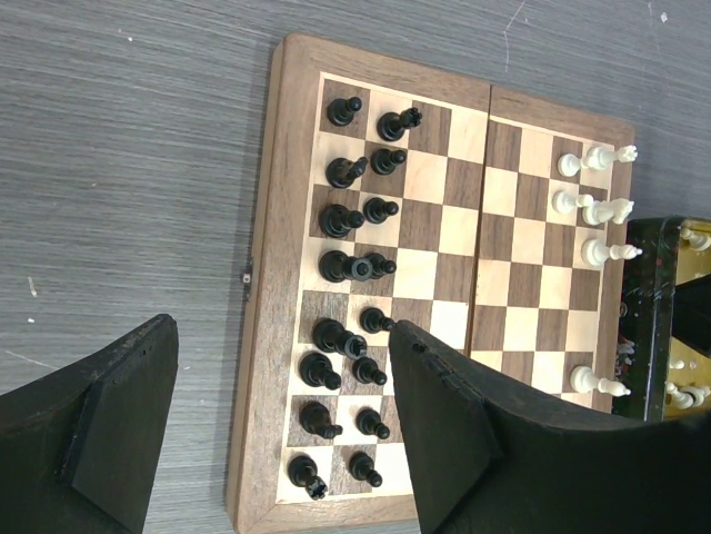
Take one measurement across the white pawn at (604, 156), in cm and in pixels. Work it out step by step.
True size ≈ 5.2 cm
Endpoints: (558, 167), (636, 150)
Size in pixels = √((636 - 558)² + (167 - 150)²) = 80 px
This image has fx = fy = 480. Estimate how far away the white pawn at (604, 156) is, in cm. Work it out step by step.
Depth = focal length × true size / size in pixels = 480 × 5.2 / 80 = 31.2 cm
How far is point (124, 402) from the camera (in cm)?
10.2
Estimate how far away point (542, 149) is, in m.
0.333
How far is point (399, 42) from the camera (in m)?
0.320
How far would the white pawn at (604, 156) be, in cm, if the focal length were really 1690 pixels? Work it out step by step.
Depth = focal length × true size / size in pixels = 1690 × 5.2 / 80 = 109.8 cm
